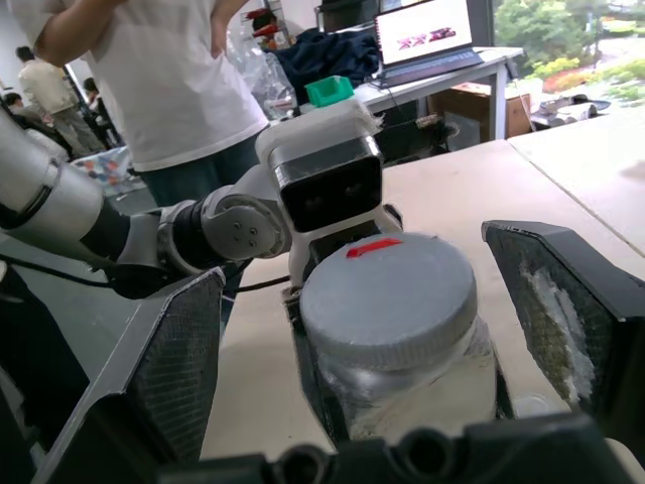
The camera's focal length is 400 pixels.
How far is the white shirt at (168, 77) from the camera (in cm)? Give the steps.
Actual size ≈ 34.0 cm
Opposite edges: (107, 105), (220, 55)
Apparent size = √((220 - 107)² + (105 - 55)²) = 124 px
Depth = focal length × actual size / apparent size = 400 × 34.0 / 124 = 109.7 cm
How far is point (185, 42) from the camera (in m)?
1.027
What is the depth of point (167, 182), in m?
1.127
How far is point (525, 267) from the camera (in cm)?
8.4
